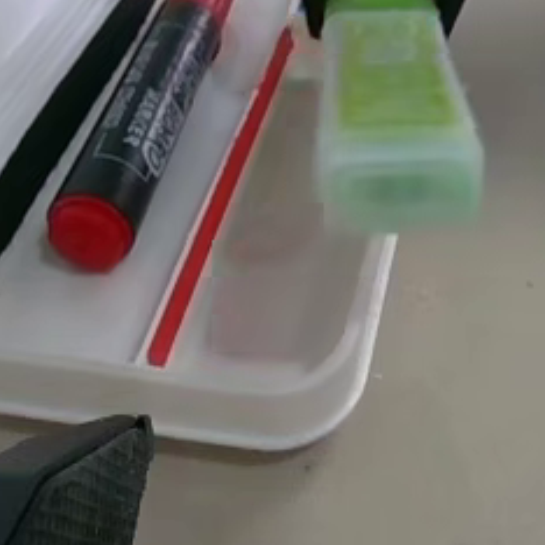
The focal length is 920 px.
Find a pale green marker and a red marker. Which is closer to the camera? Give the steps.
Pale green marker: pixel (401, 161), depth ≈ 13.9 cm
Red marker: pixel (96, 215), depth ≈ 19.8 cm
Depths: 13.9 < 19.8
Answer: pale green marker
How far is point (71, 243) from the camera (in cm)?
20.2
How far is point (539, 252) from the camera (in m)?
0.211
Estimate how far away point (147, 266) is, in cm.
21.1
